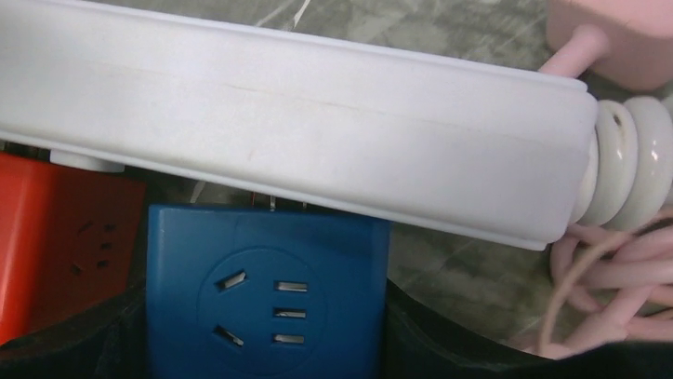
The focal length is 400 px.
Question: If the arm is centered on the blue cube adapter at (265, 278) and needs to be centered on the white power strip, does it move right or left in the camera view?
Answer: right

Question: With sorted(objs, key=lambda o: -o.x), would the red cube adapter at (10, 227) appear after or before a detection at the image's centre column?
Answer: after

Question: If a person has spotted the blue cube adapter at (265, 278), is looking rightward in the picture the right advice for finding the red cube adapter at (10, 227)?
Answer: no

